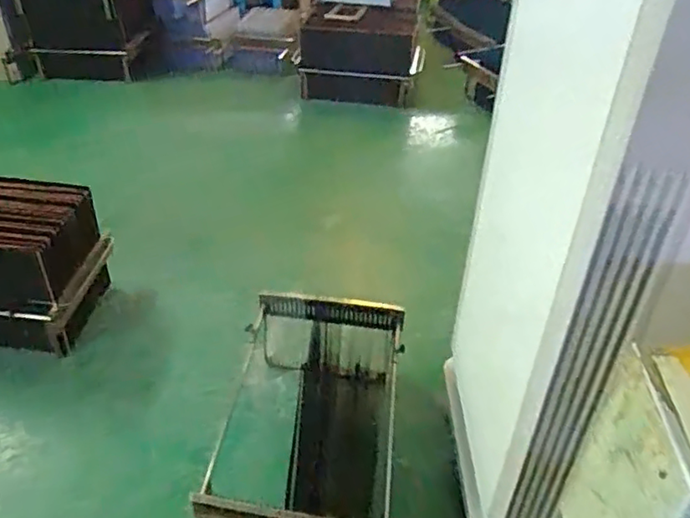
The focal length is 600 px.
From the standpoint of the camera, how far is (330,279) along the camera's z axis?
96.91 inches

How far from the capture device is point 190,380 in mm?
1858

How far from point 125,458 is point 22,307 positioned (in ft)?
1.87

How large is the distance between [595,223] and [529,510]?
671mm

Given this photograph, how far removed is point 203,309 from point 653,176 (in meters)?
1.52

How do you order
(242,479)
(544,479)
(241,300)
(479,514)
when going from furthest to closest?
1. (241,300)
2. (242,479)
3. (479,514)
4. (544,479)

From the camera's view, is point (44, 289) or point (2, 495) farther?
point (44, 289)

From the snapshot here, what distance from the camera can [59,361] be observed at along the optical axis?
1950mm

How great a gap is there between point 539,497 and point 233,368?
3.076 ft

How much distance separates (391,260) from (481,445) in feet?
3.28

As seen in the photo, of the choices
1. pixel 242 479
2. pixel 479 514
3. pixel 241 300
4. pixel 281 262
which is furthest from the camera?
pixel 281 262

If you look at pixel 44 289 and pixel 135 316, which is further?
pixel 135 316

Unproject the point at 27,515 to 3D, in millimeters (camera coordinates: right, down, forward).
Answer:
(-844, 675, 1591)

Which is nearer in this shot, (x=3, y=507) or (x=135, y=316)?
(x=3, y=507)

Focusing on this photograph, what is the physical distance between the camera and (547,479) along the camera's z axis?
121.6 centimetres

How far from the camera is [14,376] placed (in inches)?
75.25

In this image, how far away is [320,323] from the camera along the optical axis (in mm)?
1895

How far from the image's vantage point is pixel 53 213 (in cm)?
183.3

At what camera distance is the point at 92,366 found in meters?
1.94

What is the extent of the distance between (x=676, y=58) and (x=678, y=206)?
0.620 feet

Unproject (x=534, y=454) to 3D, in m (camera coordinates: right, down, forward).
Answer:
(0.340, 0.353, 1.193)

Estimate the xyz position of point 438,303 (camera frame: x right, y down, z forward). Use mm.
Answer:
(308, 142, 2111)

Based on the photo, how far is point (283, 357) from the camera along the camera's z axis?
2.09 metres
